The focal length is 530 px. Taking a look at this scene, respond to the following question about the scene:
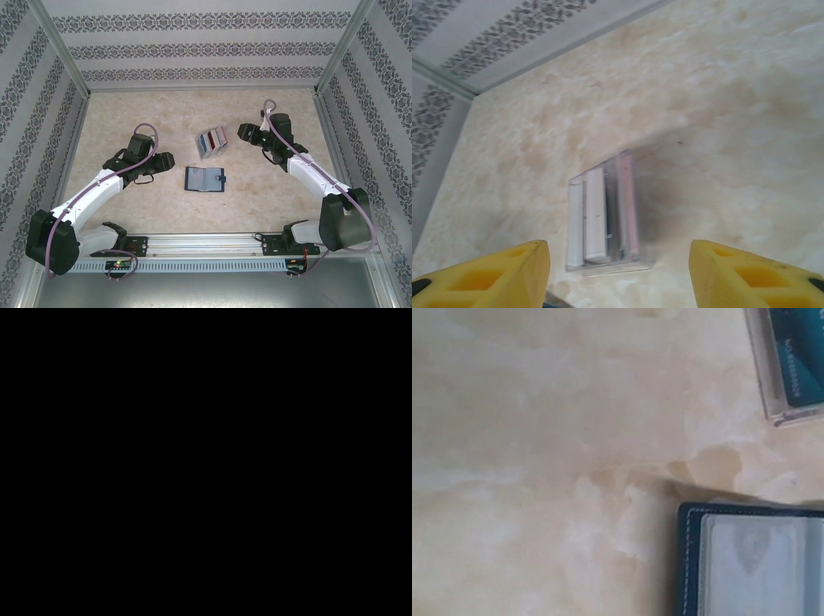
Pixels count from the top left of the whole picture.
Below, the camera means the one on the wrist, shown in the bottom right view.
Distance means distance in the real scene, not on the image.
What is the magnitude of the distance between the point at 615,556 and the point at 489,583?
0.051 meters

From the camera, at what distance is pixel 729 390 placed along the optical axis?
24.8cm

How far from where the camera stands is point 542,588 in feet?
0.669

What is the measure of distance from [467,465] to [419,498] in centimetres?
2.0

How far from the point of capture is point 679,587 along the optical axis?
0.690 ft

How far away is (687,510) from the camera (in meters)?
0.213

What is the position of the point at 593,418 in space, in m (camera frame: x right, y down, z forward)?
(-0.010, -0.018, 0.219)

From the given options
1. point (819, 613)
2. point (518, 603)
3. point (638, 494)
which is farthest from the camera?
point (819, 613)

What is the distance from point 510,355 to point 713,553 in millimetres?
115

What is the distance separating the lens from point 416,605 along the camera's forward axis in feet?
0.608

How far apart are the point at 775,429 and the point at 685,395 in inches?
2.10

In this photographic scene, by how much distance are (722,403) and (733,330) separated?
0.037 m

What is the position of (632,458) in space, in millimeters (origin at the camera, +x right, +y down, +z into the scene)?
(7, -1, 224)

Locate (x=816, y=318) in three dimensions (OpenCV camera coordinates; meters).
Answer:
(0.090, -0.065, 0.236)

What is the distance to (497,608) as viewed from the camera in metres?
0.196

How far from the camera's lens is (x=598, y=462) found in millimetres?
218

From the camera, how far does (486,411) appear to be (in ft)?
0.660

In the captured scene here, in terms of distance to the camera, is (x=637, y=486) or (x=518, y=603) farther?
(x=637, y=486)

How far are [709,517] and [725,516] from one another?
0.010 m

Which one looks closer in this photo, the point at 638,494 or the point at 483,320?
the point at 483,320

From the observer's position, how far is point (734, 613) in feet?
0.739

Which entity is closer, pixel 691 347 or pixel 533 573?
pixel 533 573

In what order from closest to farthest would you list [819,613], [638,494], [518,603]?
[518,603]
[638,494]
[819,613]
